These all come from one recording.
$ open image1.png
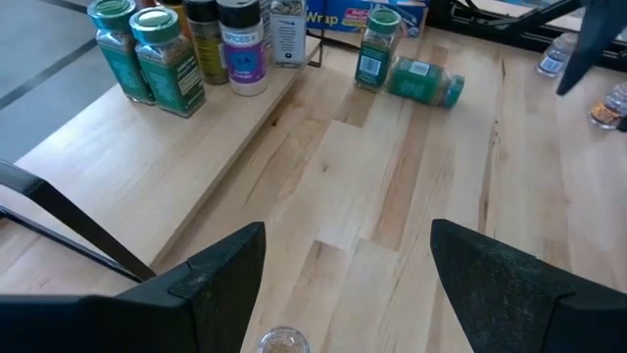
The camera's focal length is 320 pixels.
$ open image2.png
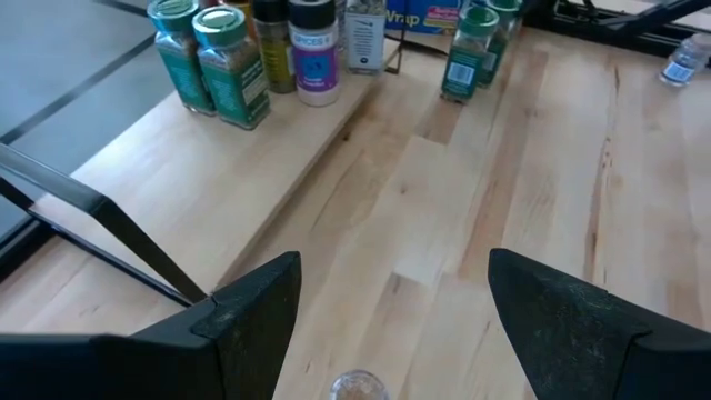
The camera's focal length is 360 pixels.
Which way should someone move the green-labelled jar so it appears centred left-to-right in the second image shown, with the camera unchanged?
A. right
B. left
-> A
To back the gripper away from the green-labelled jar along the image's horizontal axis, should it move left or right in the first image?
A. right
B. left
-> B
